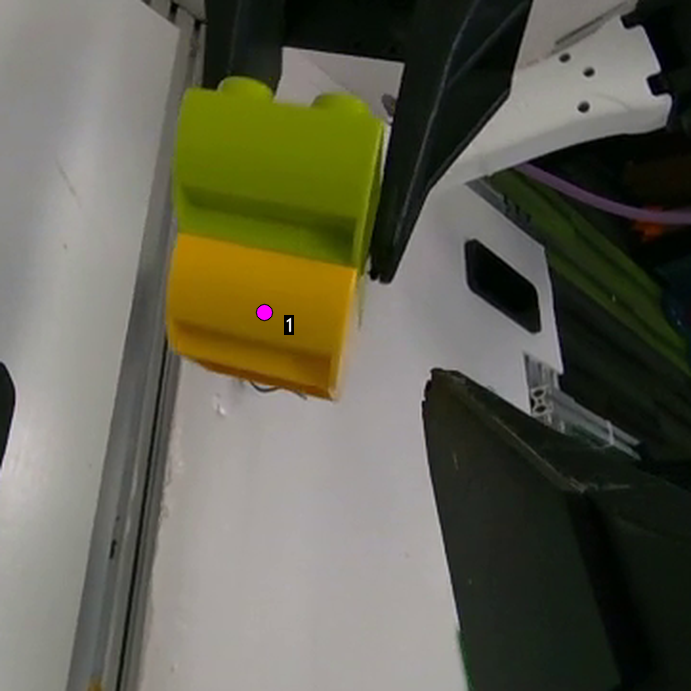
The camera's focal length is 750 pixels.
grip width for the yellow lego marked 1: 30 millimetres
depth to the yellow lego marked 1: 125 millimetres
